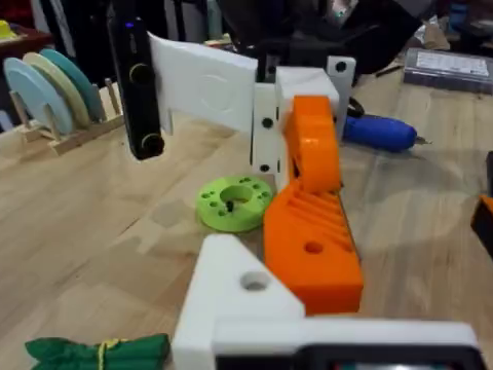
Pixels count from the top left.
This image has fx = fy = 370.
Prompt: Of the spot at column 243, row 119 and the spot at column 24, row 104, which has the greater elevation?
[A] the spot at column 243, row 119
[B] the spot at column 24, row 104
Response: A

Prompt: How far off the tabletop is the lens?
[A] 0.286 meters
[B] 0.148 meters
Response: A

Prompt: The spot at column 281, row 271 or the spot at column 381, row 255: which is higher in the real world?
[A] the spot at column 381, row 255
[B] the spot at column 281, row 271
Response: B

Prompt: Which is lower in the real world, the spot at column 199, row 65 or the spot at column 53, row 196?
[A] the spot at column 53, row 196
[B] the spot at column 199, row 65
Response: A

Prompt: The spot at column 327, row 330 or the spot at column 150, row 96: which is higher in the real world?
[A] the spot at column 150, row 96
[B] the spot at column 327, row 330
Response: B

